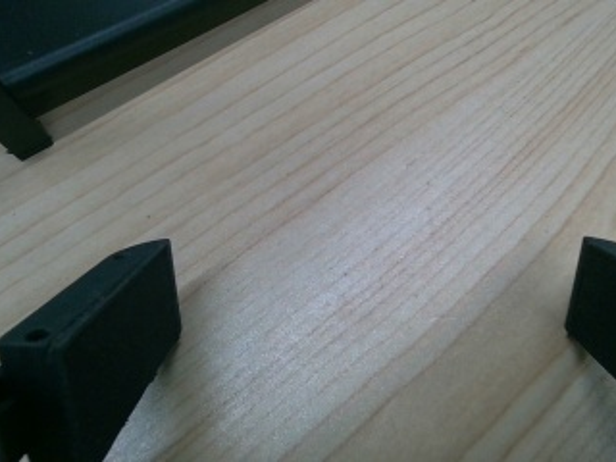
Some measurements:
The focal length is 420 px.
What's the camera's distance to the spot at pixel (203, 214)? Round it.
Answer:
5 in
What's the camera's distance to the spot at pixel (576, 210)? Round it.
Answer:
4 in
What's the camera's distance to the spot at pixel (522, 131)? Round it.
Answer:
5 in
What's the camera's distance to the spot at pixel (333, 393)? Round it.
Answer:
4 in
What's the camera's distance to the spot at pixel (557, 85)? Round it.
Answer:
5 in
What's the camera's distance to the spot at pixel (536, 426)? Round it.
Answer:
3 in
